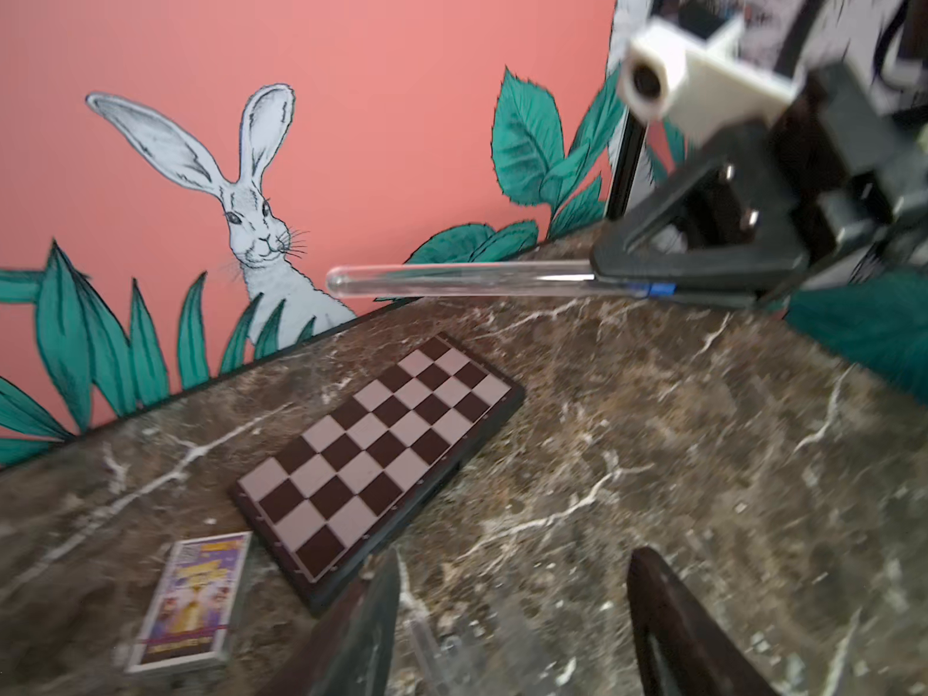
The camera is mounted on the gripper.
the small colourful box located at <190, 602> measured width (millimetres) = 66
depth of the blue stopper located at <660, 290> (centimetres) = 17.9
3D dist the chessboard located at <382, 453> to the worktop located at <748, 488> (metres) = 0.390
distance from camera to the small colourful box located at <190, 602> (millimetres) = 314
